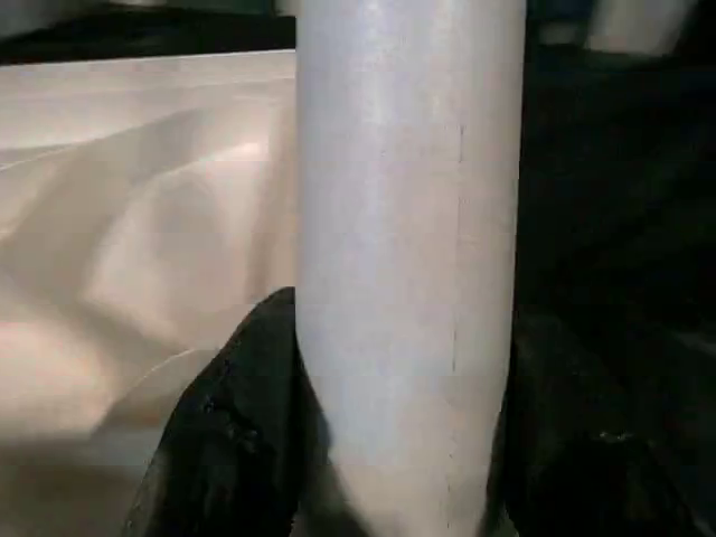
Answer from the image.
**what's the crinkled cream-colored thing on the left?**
it looks like a wrinkled sheet or bag, maybe plastic or paper.

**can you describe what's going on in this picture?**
a pale, smooth cylinder stands upright in the middle, with dark gripper fingers on either side of its lower part. to the left there's a wrinkled cream-colored surface, and the right side is mostly dark. the background at the top is blurry.

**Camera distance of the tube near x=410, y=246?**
6.9 centimetres

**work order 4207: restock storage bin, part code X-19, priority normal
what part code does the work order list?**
X-19

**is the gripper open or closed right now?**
partly open, around the object

